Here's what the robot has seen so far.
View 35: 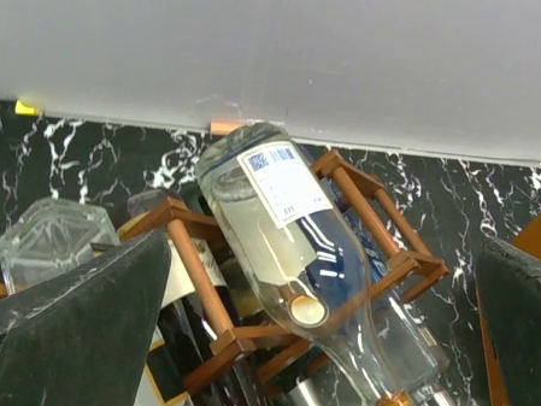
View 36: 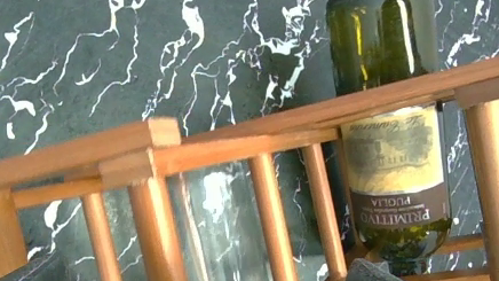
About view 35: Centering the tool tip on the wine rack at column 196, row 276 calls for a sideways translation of 0.090 m to the left.
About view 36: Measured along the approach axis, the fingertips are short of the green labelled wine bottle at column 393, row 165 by 0.170 m.
